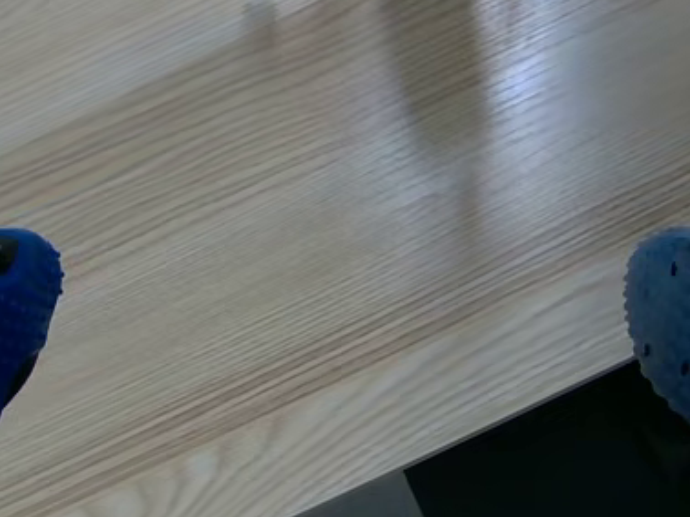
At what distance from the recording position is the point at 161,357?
0.277 m

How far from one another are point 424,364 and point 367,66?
12.9 centimetres

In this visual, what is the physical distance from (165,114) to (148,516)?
0.550 ft

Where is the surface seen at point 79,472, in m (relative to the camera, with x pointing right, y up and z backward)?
(-0.100, -0.081, -0.266)

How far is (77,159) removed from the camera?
1.025ft

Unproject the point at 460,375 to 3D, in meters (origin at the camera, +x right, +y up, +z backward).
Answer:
(0.041, -0.041, -0.260)

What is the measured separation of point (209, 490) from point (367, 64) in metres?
0.183

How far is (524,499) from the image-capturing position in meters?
0.453

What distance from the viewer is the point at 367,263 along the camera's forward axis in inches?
10.95

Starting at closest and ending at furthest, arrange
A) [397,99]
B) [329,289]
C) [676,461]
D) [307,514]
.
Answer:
[307,514]
[329,289]
[397,99]
[676,461]

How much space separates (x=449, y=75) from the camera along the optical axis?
30.0 centimetres

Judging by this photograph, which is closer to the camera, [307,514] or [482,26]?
[307,514]

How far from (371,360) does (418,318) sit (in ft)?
0.077

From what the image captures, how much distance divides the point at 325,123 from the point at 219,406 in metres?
0.123

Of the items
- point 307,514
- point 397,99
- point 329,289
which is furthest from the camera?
point 397,99

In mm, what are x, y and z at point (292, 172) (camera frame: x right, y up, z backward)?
(-22, 35, -295)

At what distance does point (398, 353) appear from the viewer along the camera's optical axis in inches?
10.45

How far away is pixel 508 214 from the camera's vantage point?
0.909 ft

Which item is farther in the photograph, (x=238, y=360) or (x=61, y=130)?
(x=61, y=130)

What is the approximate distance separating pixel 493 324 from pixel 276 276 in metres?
0.083

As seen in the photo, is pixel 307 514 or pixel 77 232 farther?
pixel 77 232

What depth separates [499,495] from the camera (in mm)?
457

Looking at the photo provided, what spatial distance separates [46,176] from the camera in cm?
31.2
